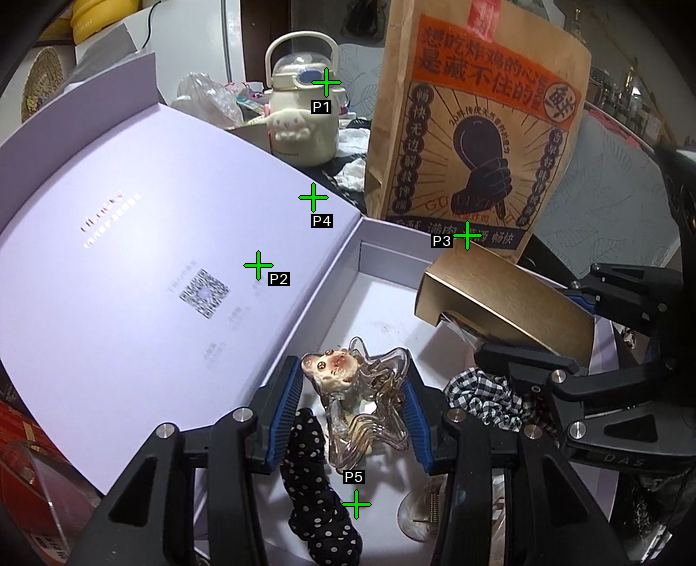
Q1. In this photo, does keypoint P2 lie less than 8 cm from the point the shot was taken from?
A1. No.

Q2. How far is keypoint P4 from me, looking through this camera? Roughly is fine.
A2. 17 cm.

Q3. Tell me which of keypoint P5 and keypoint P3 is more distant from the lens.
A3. Keypoint P3.

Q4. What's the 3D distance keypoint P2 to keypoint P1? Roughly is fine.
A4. 26 cm.

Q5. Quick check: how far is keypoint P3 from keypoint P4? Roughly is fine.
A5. 13 cm.

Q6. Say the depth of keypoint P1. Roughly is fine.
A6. 24 cm.

